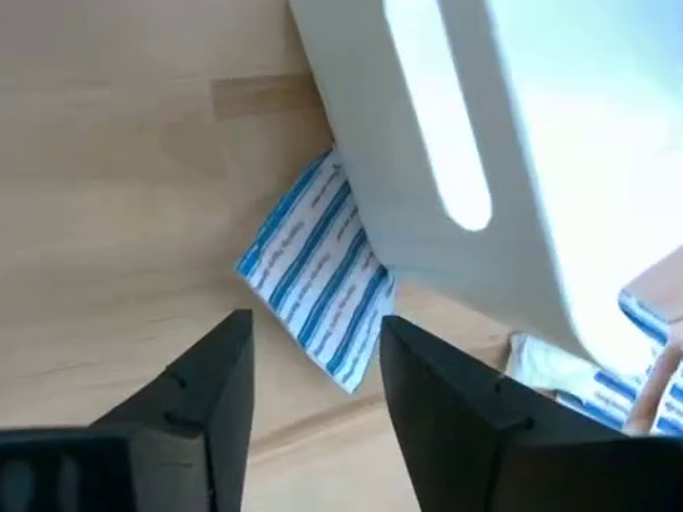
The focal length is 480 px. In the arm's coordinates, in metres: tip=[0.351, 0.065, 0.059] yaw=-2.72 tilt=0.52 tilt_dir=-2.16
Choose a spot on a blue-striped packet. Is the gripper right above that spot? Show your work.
Blue-striped packet: pixel (310, 267)
Where the gripper would land: (240, 297)
Gap right in the image ≈ 0.022 m
Gap up in the image ≈ 0.009 m
Image right, in the arm's axes = (cos(yaw), sin(yaw)) = (cos(-2.72), sin(-2.72)) = (-0.912, -0.409)
Image up, in the arm's axes = (-sin(yaw), cos(yaw)) = (0.409, -0.912)
Move = gap right × image right + gap up × image up = 0.022 × (-0.912, -0.409) + 0.009 × (0.409, -0.912) = (-0.016, -0.017) m
New position = tip + move = (0.351, 0.065) + (-0.016, -0.017) = (0.335, 0.048) m
Distance to move = √((-0.016)² + (-0.017)²) = 0.023 m
Lined up (within 0.02 m)? 0.023 ≥ 0.02, so no
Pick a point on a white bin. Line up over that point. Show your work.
White bin: pixel (527, 204)
Where the gripper would land: (240, 297)
Gap right in the image ≈ 0.027 m
Gap up in the image ≈ 0.028 m
Image right, in the arm's axes = (cos(yaw), sin(yaw)) = (cos(-2.72), sin(-2.72)) = (-0.912, -0.409)
Image up, in the arm's axes = (-sin(yaw), cos(yaw)) = (0.409, -0.912)
Move = gap right × image right + gap up × image up = 0.027 × (-0.912, -0.409) + 0.028 × (0.409, -0.912) = (-0.013, -0.037) m
New position = tip + move = (0.351, 0.065) + (-0.013, -0.037) = (0.338, 0.028) m
Distance to move = √((-0.013)² + (-0.037)²) = 0.039 m
Lined up already (within 0.02 m)? 0.039 ≥ 0.02, so no
